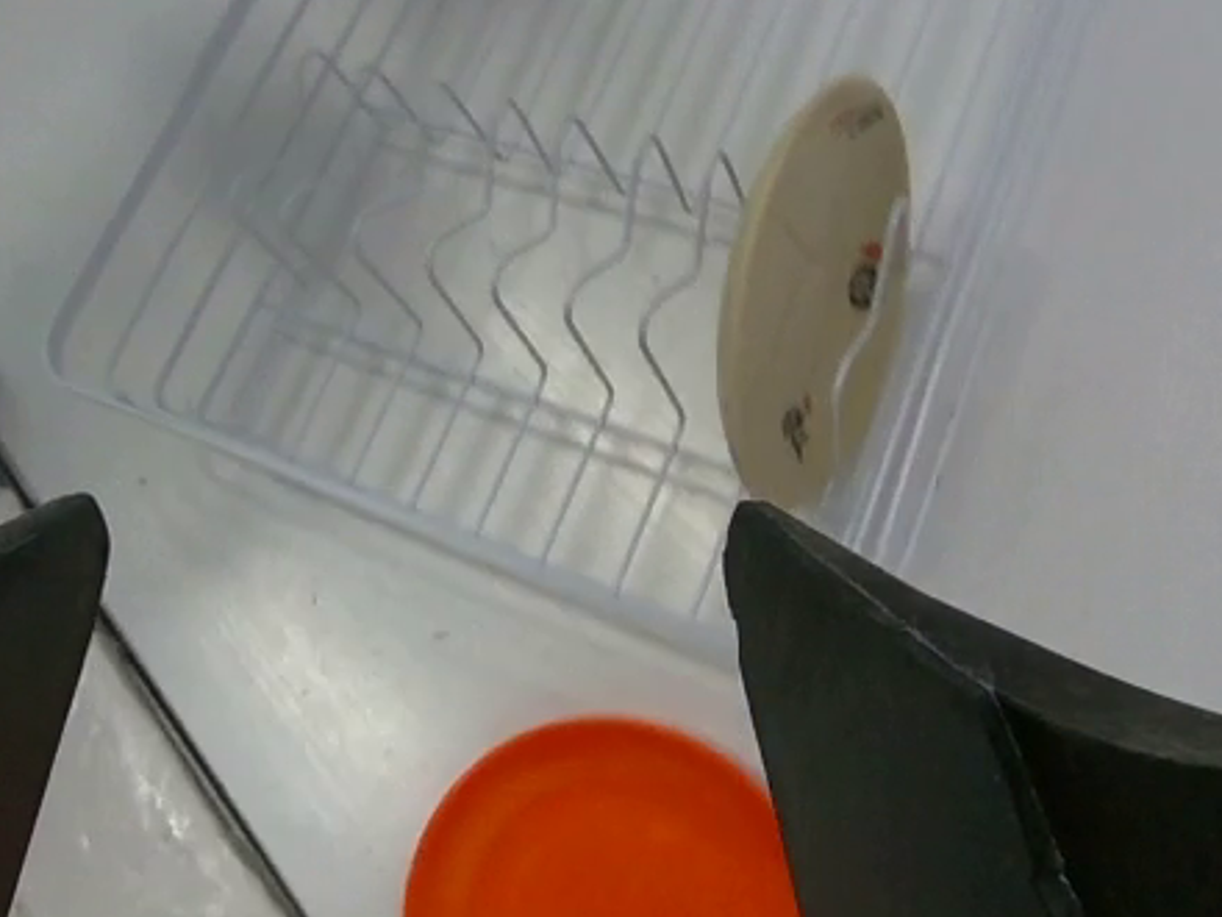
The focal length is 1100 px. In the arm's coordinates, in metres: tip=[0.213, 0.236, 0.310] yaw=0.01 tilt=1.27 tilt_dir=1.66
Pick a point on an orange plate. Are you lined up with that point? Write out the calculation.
Orange plate: pixel (598, 904)
Where the gripper would land if it went straight down: (637, 725)
Offset right in the image ≈ -0.018 m
Offset up in the image ≈ -0.062 m
Image right, in the arm's axes = (cos(yaw), sin(yaw)) = (cos(0.01), sin(0.01)) = (1.000, 0.010)
Image up, in the arm's axes = (-sin(yaw), cos(yaw)) = (-0.010, 1.000)
Move = offset right * image right + offset up * image up = -0.018 * (1.000, 0.010) + (-0.062) * (-0.010, 1.000) = (-0.017, -0.062) m
New position = tip + move = (0.213, 0.236) + (-0.017, -0.062) = (0.196, 0.174) m
Length of the move = sqrt((-0.017)^2 + (-0.062)^2) = 0.064 m
Lined up (within 0.02 m)? 0.064 >= 0.02, so no
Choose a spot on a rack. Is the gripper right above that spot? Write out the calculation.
Rack: pixel (406, 265)
Where the gripper would land if it went straight down: (637, 725)
Offset right in the image ≈ -0.093 m
Offset up in the image ≈ 0.207 m
Image right, in the arm's axes = (cos(yaw), sin(yaw)) = (cos(0.01), sin(0.01)) = (1.000, 0.010)
Image up, in the arm's axes = (-sin(yaw), cos(yaw)) = (-0.010, 1.000)
Move = offset right * image right + offset up * image up = -0.093 * (1.000, 0.010) + 0.207 * (-0.010, 1.000) = (-0.095, 0.206) m
New position = tip + move = (0.213, 0.236) + (-0.095, 0.206) = (0.118, 0.442) m
Length of the move = sqrt((-0.095)^2 + 0.206^2) = 0.227 m
Lined up (within 0.02 m)? 0.227 >= 0.02, so no
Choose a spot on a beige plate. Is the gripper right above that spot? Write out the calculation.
Beige plate: pixel (820, 257)
Where the gripper would land if it went straight down: (637, 725)
Offset right in the image ≈ 0.078 m
Offset up in the image ≈ 0.138 m
Image right, in the arm's axes = (cos(yaw), sin(yaw)) = (cos(0.01), sin(0.01)) = (1.000, 0.010)
Image up, in the arm's axes = (-sin(yaw), cos(yaw)) = (-0.010, 1.000)
Move = offset right * image right + offset up * image up = 0.078 * (1.000, 0.010) + 0.138 * (-0.010, 1.000) = (0.077, 0.139) m
New position = tip + move = (0.213, 0.236) + (0.077, 0.139) = (0.290, 0.375) m
Length of the move = sqrt(0.077^2 + 0.139^2) = 0.159 m
Lined up (within 0.02 m)? 0.159 >= 0.02, so no
